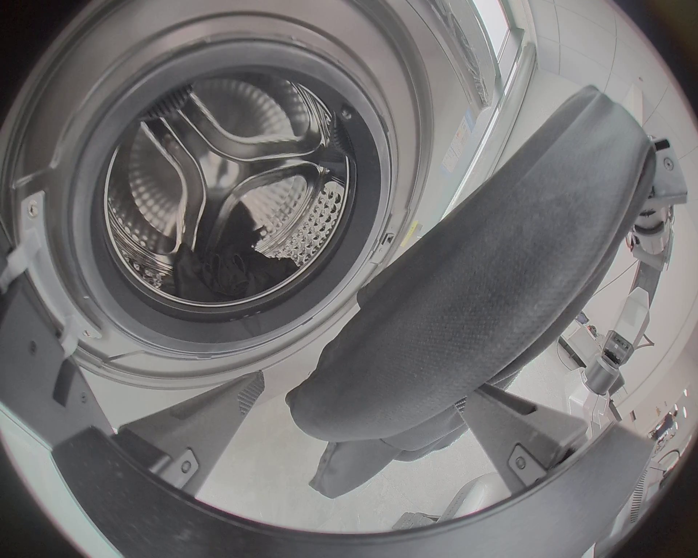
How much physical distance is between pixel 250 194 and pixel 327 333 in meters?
0.35

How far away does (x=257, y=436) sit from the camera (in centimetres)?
34.6

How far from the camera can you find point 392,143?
17.5cm

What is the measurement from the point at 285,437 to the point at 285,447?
1.00 inches

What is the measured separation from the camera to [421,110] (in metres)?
0.16

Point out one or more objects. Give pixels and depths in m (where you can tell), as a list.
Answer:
- garment (495,291)
- drum (226,189): 0.323 m

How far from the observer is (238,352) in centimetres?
22.4

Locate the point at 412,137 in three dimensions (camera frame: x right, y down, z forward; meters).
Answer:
(0.076, -0.166, 0.185)

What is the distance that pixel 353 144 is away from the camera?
175mm

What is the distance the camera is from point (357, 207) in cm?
25.6

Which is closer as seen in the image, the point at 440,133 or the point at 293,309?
the point at 440,133

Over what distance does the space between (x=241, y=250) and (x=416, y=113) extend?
1.343 ft

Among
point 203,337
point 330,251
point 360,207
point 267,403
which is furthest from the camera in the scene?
point 267,403

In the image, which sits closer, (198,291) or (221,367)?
(221,367)

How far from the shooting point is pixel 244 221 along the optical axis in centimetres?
40.6

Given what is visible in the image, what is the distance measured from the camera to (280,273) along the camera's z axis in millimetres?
370

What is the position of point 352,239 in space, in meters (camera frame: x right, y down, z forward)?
(0.006, -0.059, 0.281)

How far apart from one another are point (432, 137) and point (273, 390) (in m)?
0.57
